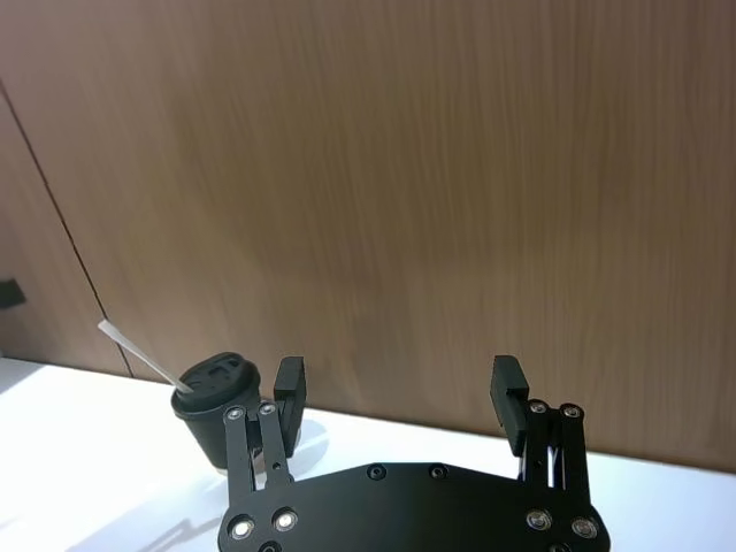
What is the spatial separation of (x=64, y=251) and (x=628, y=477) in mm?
696

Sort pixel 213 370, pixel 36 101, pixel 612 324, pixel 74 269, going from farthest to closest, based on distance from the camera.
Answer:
1. pixel 74 269
2. pixel 36 101
3. pixel 213 370
4. pixel 612 324

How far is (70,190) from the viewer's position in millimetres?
539

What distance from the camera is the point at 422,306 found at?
1.390 feet

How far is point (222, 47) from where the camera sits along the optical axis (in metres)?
0.376

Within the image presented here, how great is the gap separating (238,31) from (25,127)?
328 millimetres

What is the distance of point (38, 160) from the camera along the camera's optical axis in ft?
1.760

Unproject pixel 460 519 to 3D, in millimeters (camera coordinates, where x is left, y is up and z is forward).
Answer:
(-22, -58, 107)

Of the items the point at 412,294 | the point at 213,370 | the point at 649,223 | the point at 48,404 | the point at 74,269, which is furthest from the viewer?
the point at 48,404

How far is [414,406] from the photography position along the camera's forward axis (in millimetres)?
491

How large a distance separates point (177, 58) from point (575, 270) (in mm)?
384

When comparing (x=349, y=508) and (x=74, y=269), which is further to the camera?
(x=74, y=269)

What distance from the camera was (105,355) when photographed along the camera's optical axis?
27.28 inches

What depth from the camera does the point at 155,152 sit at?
1.508ft

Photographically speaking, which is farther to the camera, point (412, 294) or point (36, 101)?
point (36, 101)

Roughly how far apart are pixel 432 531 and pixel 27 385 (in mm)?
848

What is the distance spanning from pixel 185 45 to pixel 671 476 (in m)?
0.546

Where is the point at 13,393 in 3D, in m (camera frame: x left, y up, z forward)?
(0.567, -0.187, 0.711)

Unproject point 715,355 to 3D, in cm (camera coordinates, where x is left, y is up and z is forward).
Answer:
(-26.4, -6.1, 34.2)

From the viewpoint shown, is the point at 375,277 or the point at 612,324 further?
the point at 375,277

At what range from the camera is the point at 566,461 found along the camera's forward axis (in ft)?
0.438

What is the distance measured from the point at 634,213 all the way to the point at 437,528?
0.949 ft

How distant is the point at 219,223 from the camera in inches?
18.64
